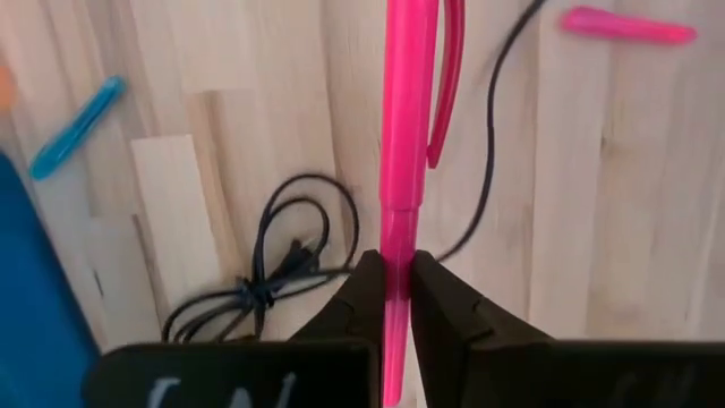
the blue marker at (76, 128) depth from viewpoint	23.4cm
depth of the pink marker at (403, 135)	8.4cm
the surface at (70, 60) depth from viewpoint	22.9cm
farther from lens, the surface at (627, 36) or the surface at (185, 306)	The surface at (185, 306)
the surface at (440, 375) z distance from camera	7.3cm
